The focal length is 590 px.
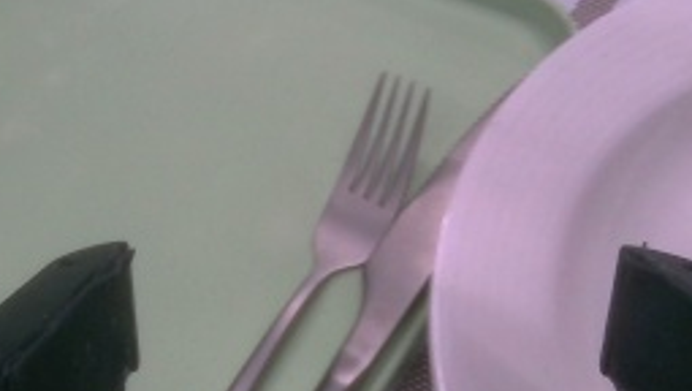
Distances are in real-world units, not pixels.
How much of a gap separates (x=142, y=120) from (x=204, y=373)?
10.9 cm

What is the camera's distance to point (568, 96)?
16.8cm

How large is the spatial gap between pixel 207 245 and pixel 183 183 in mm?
29

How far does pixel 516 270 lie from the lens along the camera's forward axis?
151 mm

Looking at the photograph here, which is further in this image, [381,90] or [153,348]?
[381,90]

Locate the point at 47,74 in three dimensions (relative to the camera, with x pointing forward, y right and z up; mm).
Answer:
(264, -136, 55)

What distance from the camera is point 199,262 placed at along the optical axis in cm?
20.5

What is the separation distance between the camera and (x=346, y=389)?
0.167m

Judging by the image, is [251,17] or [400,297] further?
[251,17]

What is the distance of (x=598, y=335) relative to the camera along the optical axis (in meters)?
0.152

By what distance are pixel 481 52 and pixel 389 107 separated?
0.126 feet

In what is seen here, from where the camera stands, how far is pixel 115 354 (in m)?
0.084

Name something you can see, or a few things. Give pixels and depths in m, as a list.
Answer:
- knife (378, 300): 0.180 m
- fork (337, 243): 0.196 m

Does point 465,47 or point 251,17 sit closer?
point 465,47

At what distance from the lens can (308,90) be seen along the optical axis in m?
0.228

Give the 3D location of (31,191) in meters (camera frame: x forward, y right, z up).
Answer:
(0.236, -0.130, 0.002)

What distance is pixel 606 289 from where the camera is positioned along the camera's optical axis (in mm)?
158

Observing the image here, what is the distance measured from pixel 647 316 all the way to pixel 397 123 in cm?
13.5
